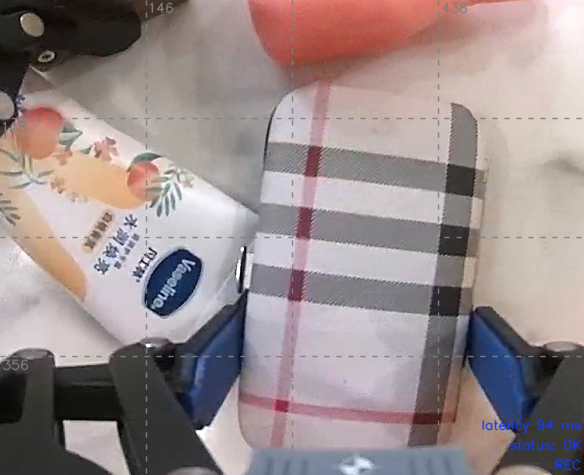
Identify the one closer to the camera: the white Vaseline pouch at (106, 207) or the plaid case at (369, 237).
the plaid case
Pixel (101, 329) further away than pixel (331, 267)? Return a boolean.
true
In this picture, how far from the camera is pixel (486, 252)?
15.6 cm
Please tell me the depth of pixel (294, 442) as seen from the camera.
12.4 cm
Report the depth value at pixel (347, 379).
12.6 cm
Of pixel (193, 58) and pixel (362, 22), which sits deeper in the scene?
pixel (193, 58)
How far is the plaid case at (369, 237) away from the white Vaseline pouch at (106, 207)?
7.4 cm
